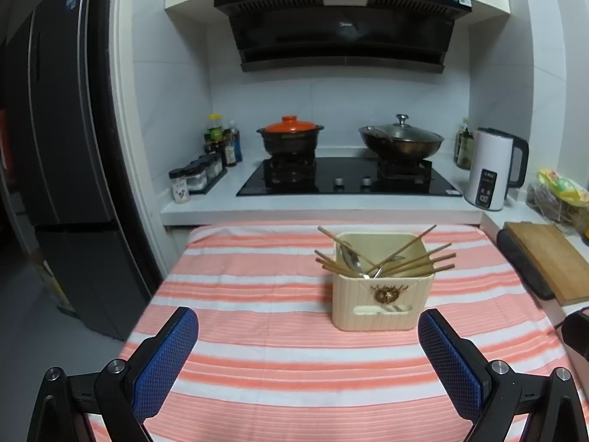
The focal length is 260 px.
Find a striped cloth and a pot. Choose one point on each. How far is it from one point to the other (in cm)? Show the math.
Striped cloth: at (367, 423), depth ~ 29.1 cm
Pot: at (293, 136), depth ~ 87.6 cm
Gap across the image ~ 61.8 cm
Depth gap = 87.6 - 29.1 = 58.5 cm
Total distance = sqrt(gap across the image**2 + depth gap**2) = sqrt(61.8**2 + 58.5**2) = 85.1 cm
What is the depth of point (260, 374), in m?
0.371
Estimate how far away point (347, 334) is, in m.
0.434
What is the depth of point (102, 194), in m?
0.697
